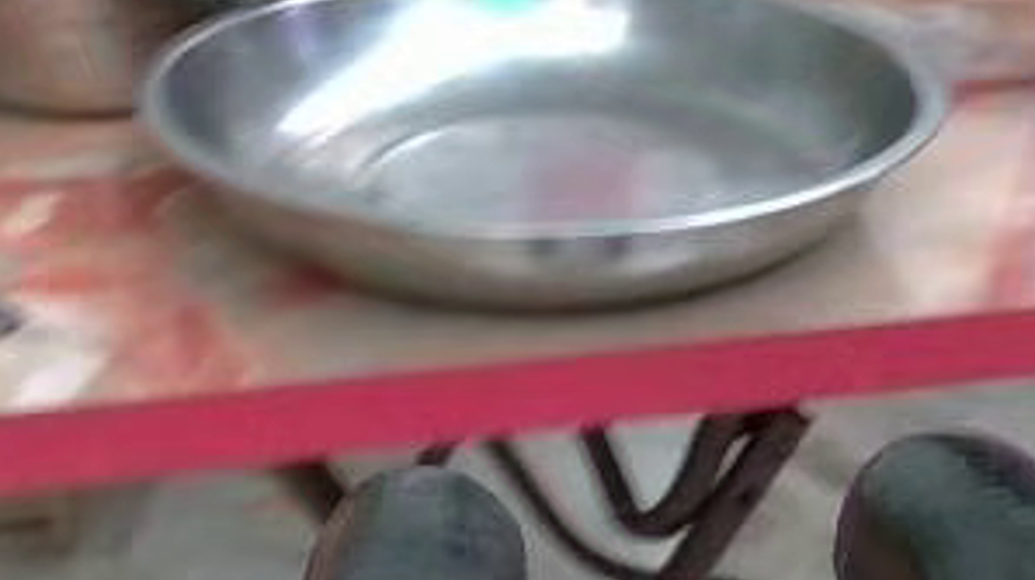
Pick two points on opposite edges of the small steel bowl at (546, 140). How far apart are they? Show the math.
Physical size ≈ 17.4 cm
Edge pixels: (161, 140), (925, 140)
Apparent size = 925 - 161 = 764 px
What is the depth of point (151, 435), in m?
0.283
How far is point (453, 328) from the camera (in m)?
0.301
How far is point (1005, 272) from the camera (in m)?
0.323
